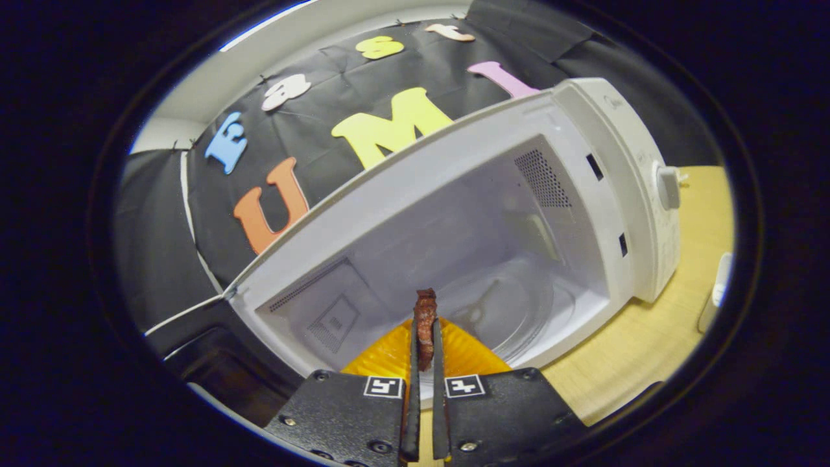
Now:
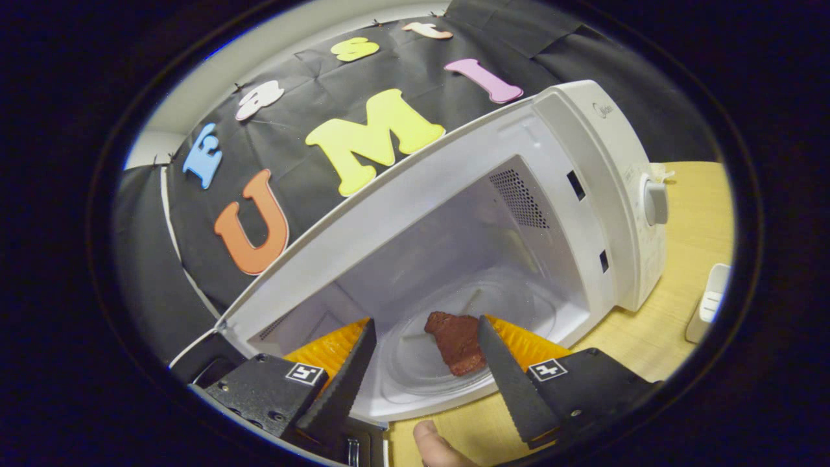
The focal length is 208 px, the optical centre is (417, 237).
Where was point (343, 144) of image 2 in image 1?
[368, 137]
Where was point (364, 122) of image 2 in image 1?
[390, 117]
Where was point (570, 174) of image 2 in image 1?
[589, 156]
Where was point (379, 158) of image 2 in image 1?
hidden
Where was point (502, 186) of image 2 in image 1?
[526, 168]
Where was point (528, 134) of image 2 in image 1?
[550, 119]
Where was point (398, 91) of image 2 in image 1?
[423, 89]
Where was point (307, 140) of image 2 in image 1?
[333, 132]
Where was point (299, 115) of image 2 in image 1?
[325, 108]
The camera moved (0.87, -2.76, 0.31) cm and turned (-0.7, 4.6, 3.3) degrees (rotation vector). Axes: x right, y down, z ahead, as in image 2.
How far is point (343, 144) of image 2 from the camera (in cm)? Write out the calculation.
Same point in image 1: (368, 137)
Lens distortion: too large to triangulate
Depth: about 49.0 cm
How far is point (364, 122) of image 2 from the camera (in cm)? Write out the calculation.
Same point in image 1: (390, 117)
Lens distortion: too large to triangulate
Depth: about 49.1 cm
